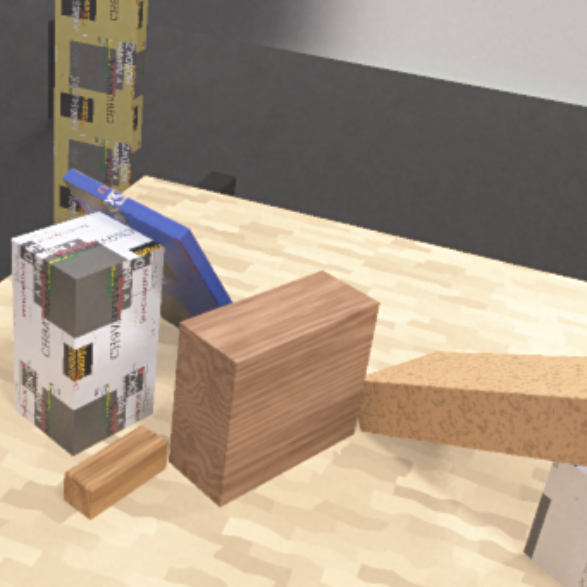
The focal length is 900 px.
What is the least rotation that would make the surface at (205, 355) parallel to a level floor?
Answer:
89 deg
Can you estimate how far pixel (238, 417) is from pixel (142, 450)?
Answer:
6 cm
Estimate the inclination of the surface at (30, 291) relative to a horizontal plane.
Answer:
90 deg
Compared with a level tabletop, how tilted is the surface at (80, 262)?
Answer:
0 deg
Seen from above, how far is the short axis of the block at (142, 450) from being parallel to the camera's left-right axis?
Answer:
32 deg
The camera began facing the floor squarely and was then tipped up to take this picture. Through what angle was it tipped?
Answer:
61 deg
